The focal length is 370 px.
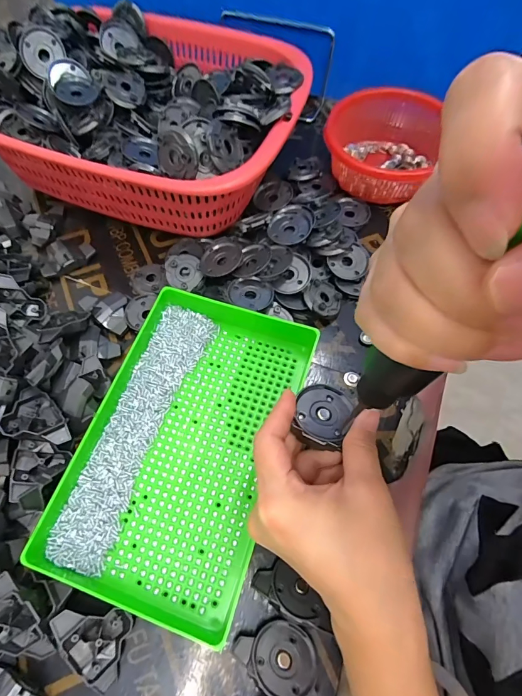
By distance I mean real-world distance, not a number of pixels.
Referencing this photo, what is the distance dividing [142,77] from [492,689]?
0.578m

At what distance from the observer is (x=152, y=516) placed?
0.264 meters

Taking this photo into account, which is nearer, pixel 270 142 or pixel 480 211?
pixel 480 211

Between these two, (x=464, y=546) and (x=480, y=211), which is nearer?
(x=480, y=211)

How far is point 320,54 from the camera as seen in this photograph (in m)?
0.512

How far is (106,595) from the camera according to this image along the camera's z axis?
0.706 ft

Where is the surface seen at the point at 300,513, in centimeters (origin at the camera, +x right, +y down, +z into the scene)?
(2.0, 8.8, 18.7)

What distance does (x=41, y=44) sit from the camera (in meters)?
0.386

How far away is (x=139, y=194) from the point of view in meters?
0.354

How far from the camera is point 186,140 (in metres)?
0.306

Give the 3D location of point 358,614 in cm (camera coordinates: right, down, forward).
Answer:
(5.0, 13.7, 18.0)

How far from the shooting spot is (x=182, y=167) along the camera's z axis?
318 mm

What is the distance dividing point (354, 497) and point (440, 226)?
140mm

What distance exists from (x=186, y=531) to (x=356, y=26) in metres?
0.562

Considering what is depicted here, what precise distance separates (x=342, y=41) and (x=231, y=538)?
56.5 cm

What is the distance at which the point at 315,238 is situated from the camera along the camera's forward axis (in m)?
0.390

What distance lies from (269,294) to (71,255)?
21.3cm

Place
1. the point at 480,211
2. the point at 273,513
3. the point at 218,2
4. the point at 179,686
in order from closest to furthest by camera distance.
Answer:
the point at 480,211
the point at 273,513
the point at 179,686
the point at 218,2

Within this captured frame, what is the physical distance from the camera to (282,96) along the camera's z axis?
1.265 ft

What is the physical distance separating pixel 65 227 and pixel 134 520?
0.334m

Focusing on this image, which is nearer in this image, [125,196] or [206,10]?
[125,196]

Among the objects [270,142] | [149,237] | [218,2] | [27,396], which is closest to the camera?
[27,396]

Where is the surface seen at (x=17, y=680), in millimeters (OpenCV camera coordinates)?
(-159, 217, 205)
